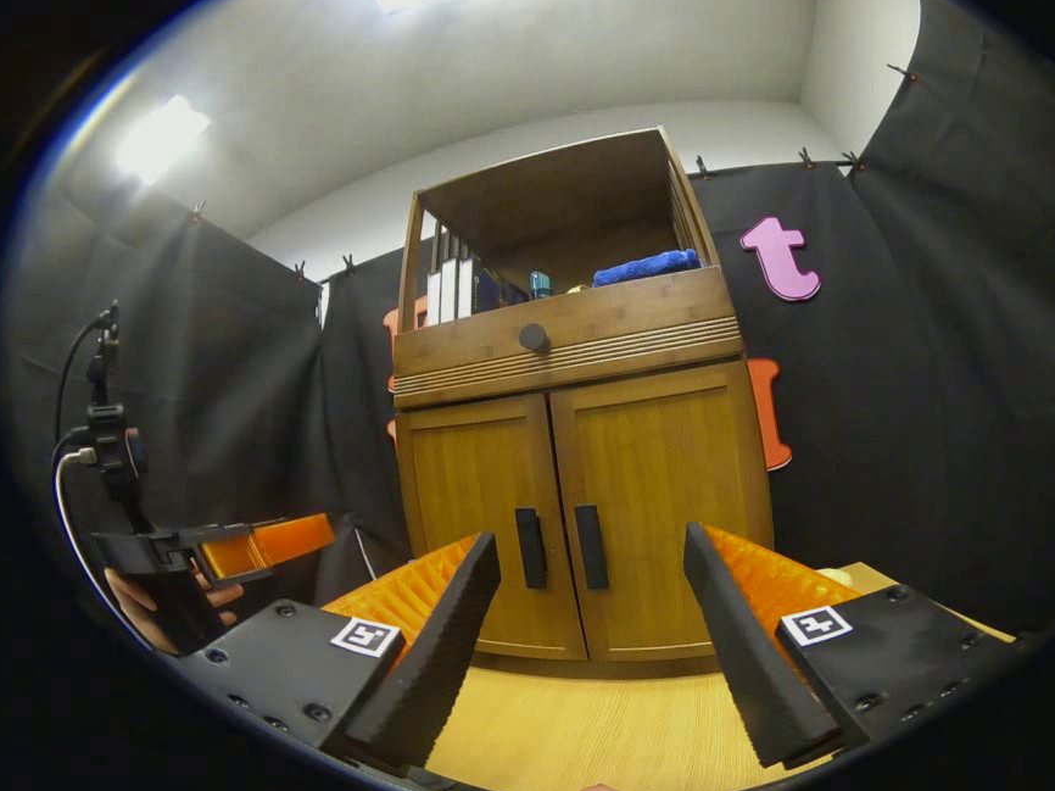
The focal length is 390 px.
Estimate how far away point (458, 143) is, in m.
2.086
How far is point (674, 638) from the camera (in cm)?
44.4
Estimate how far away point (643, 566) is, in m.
0.484
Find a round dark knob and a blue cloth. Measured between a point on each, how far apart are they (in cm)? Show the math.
Round dark knob: at (531, 335), depth ≈ 56.0 cm
Blue cloth: at (666, 262), depth ≈ 61.5 cm
Difference in the image plane ≈ 25.8 cm
Depth difference = 61.5 − 56.0 = 5.5 cm
Distance = √(difference in the image plane² + depth difference²) = √(25.8² + 5.5²) = 26.4 cm
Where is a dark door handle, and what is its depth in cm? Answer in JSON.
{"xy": [591, 540], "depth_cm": 49.2}
